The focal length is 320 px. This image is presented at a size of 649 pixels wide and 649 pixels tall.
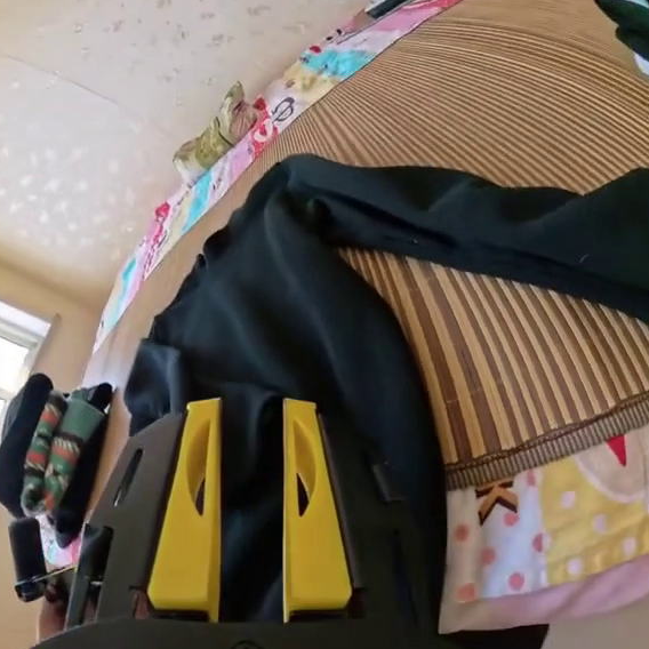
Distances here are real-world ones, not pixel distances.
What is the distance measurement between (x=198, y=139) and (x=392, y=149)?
4.301 ft

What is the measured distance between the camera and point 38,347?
5.486 feet

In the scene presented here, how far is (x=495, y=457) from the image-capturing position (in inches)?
6.74

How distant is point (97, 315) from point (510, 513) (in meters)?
2.679

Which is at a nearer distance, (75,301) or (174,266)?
(174,266)

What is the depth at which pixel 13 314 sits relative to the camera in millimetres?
1643

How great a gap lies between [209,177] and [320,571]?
1.512 metres

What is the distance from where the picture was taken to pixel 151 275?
1.108 metres

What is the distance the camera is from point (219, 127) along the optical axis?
1.299 metres

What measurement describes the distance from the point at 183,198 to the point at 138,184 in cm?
44.3

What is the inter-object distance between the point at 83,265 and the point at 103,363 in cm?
129.6

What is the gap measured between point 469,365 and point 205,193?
125.8cm

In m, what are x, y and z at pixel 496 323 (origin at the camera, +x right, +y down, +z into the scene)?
(0.122, -0.006, 0.219)

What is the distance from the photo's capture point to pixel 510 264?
0.726 ft

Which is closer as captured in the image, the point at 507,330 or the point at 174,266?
the point at 507,330

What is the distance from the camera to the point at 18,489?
443 mm

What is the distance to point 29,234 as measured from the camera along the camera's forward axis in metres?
1.588

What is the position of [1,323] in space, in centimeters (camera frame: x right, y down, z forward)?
(-234.5, -18.7, 162.4)

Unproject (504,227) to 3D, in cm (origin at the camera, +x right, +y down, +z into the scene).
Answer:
(12.8, -7.3, 21.5)

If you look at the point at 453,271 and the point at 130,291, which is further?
the point at 130,291

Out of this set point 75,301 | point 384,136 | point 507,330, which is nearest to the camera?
point 507,330

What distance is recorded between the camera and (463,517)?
163 mm

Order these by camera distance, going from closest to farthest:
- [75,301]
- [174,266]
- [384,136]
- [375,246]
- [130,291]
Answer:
1. [375,246]
2. [384,136]
3. [174,266]
4. [130,291]
5. [75,301]
